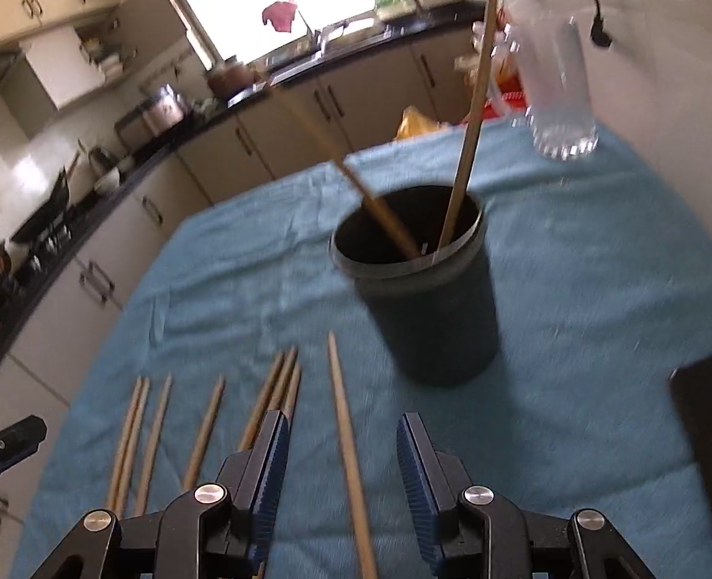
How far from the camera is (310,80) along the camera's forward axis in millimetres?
1284

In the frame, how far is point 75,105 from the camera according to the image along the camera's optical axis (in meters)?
1.339

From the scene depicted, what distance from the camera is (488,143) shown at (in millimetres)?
435

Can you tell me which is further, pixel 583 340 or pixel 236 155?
pixel 236 155

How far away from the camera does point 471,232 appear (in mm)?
164

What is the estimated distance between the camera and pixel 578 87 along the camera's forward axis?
0.307 m

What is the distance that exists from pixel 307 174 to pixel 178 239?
248mm

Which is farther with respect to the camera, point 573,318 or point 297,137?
point 297,137

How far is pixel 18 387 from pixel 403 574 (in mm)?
1077

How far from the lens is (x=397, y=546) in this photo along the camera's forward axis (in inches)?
6.44

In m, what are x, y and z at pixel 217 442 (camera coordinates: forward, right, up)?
(0.258, -0.104, -0.114)

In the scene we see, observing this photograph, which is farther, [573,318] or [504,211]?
[504,211]

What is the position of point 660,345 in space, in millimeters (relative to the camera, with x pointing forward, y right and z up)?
(179, 190, -29)

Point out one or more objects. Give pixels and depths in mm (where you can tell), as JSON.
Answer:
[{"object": "single chopstick", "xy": [357, 509], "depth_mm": 185}, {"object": "black cup", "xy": [428, 304], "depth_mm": 177}, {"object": "clear glass", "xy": [558, 92]}]

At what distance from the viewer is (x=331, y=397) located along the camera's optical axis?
0.253m

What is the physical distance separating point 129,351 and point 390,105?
1269mm

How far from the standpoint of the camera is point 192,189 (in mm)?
1589

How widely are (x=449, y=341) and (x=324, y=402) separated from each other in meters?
0.103
